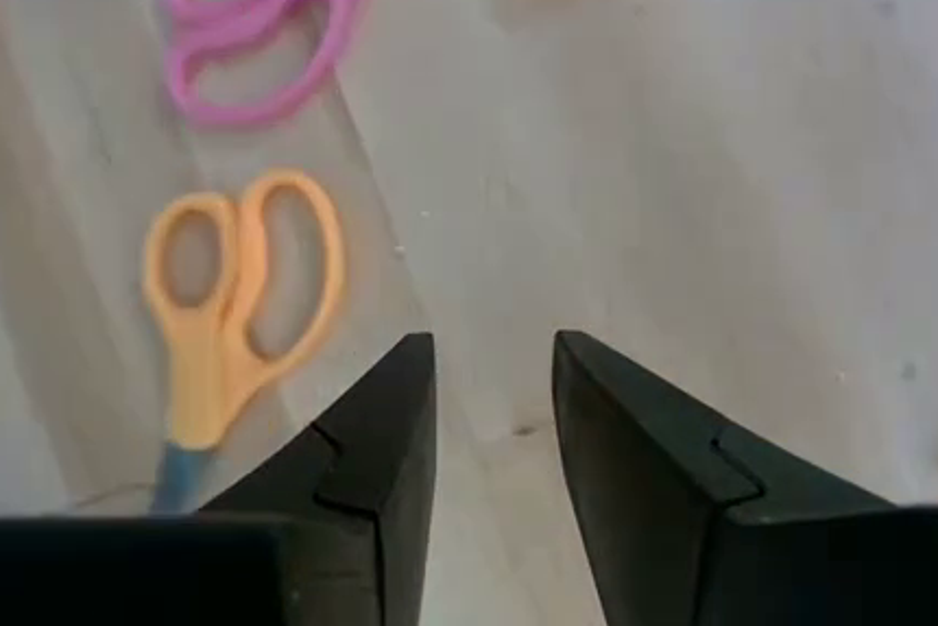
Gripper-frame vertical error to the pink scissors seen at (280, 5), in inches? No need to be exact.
In the end effector's frame, the vertical correction needed to align with the pink scissors seen at (280, 5) is 2in up.

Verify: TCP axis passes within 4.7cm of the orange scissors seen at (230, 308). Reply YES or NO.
NO.

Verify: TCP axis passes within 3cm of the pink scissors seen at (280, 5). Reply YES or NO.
NO.

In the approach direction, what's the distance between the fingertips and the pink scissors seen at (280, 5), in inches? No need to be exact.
Projected onto the approach axis, the distance from the fingertips to the pink scissors seen at (280, 5) comes to 4in.

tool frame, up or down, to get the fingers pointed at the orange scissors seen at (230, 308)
To aim directly at the orange scissors seen at (230, 308), the end effector must shift, in its own frame, down.

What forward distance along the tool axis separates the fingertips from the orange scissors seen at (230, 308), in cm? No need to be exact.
To be level with the orange scissors seen at (230, 308), the gripper must still advance 8cm.

